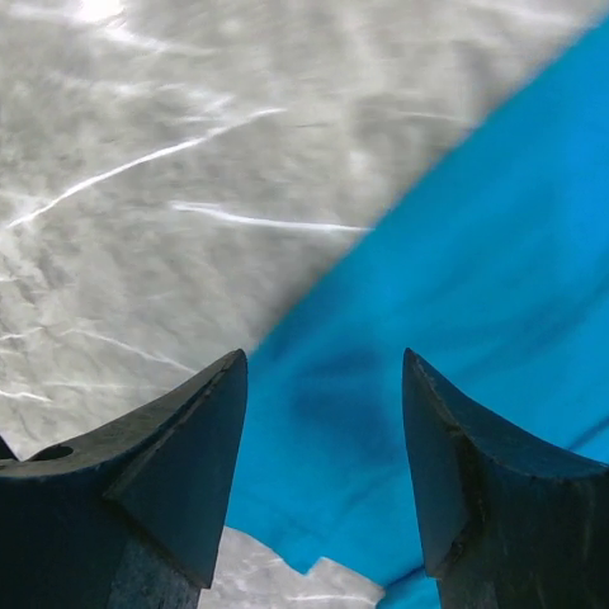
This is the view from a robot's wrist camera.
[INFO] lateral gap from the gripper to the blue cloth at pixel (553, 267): 8.9 cm right
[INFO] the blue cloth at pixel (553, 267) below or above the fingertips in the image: above
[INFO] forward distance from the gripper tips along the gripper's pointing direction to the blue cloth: 5.5 cm
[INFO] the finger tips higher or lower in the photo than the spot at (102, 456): higher
